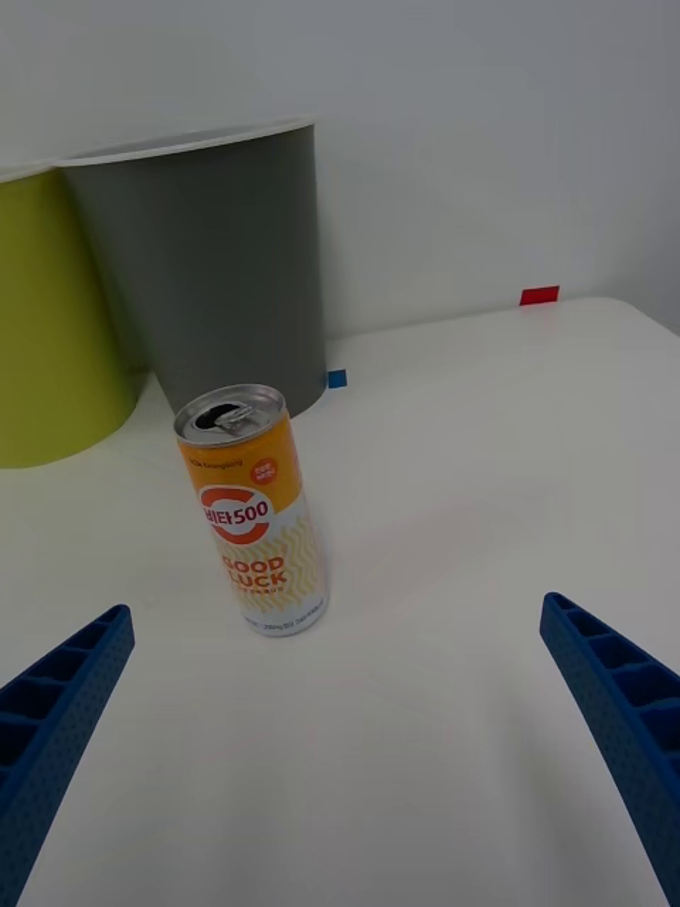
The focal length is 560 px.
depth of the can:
0.256 metres.
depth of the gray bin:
0.411 metres.
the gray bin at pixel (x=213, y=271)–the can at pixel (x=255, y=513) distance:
0.231 metres.
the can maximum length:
0.138 metres.
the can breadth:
0.047 metres.
